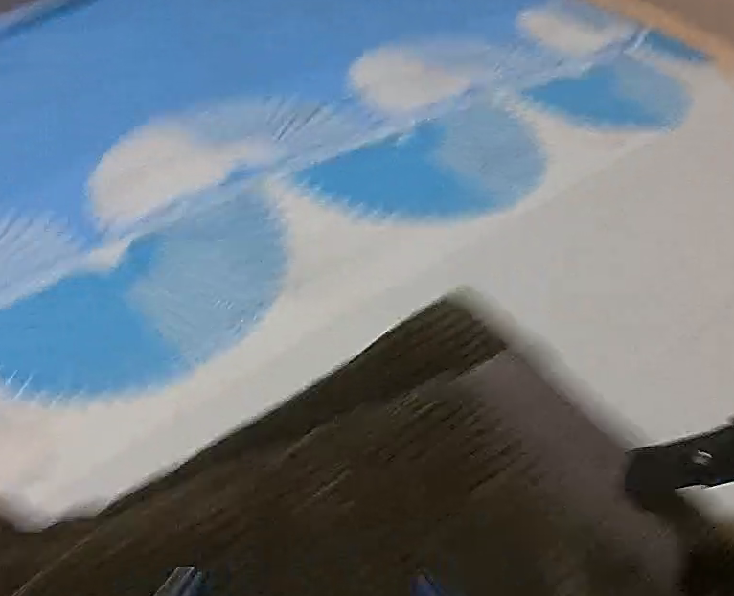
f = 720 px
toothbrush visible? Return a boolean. False
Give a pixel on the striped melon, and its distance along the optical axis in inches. Not visible.
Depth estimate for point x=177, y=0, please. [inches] ~37.9 inches.
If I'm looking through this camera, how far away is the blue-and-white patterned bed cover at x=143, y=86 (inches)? ~28.9 inches.
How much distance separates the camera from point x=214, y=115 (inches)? ~26.8 inches.
